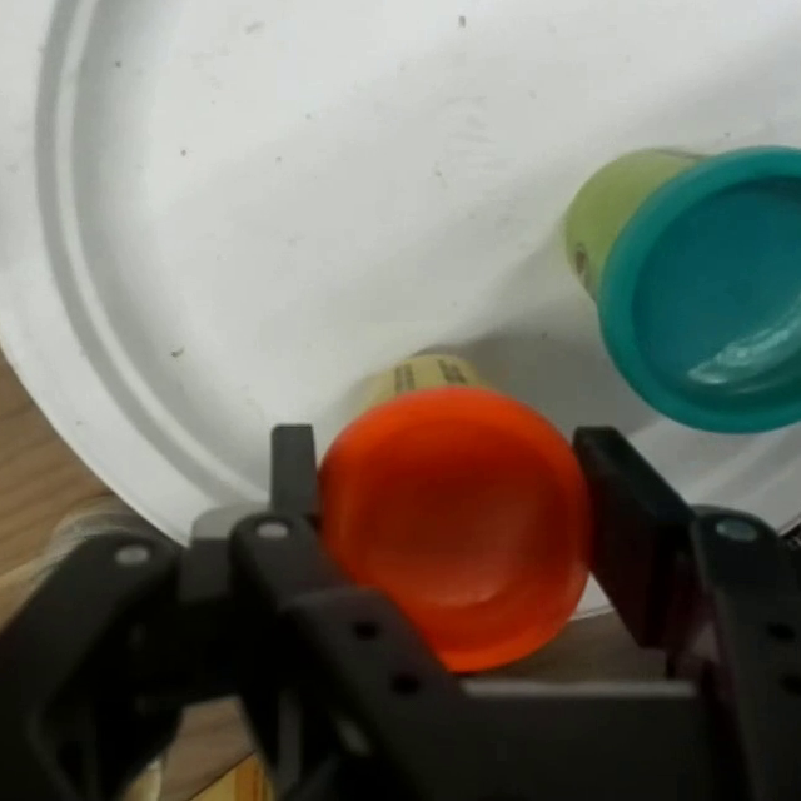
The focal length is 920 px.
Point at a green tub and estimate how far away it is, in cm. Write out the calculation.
Pixel: (752, 288)
Endpoints: (736, 150), (742, 434)
Apparent size = √((742 − 736)² + (434 − 150)²) = 284 px
True size ≈ 5.0 cm
Depth = focal length × true size / apparent size = 920 × 5.0 / 284 = 16.2 cm
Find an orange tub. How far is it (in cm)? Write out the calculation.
Pixel: (458, 526)
Endpoints: (359, 415), (573, 614)
Apparent size = √((573 − 359)² + (614 − 415)²) = 292 px
True size ≈ 5.0 cm
Depth = focal length × true size / apparent size = 920 × 5.0 / 292 = 15.8 cm
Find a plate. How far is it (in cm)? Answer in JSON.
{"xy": [277, 164], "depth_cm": 20.6}
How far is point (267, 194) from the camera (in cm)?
20.8
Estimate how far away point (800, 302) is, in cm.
16.1
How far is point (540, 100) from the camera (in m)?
0.199
